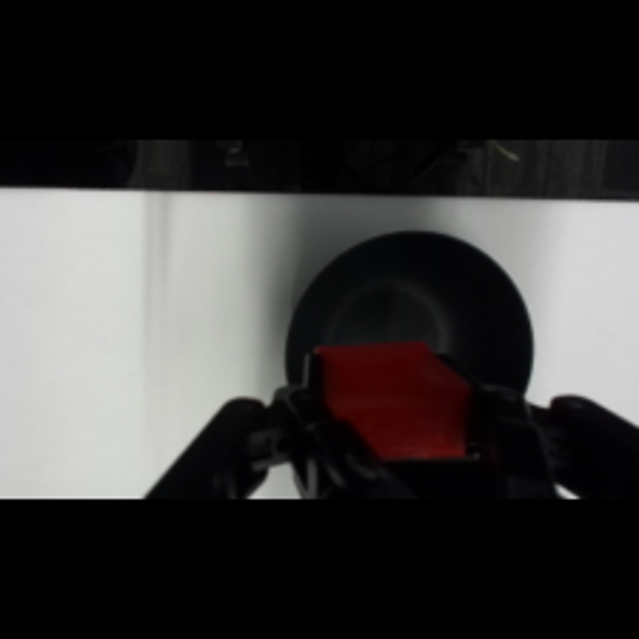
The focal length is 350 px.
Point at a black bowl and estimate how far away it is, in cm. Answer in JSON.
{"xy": [440, 292], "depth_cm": 28.4}
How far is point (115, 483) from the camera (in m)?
0.304
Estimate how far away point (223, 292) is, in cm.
29.1
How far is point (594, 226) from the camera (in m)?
0.294
